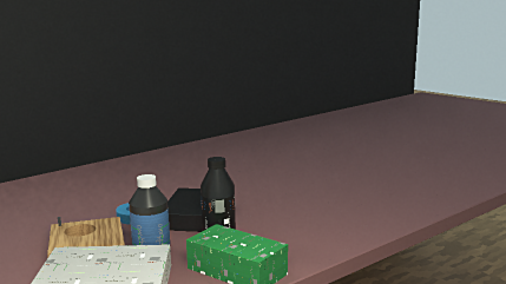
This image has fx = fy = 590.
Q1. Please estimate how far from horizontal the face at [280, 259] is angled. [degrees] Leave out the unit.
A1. 90

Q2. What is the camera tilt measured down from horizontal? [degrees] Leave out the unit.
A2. 15

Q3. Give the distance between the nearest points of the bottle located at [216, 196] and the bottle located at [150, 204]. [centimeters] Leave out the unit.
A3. 5.9

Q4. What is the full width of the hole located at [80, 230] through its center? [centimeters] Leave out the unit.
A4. 5.4

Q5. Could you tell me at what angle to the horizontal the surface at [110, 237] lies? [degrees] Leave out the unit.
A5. 0

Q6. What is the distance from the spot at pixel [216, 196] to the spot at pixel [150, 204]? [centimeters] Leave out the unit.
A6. 11.0

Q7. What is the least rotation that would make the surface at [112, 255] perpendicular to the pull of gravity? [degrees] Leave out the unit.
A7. 0

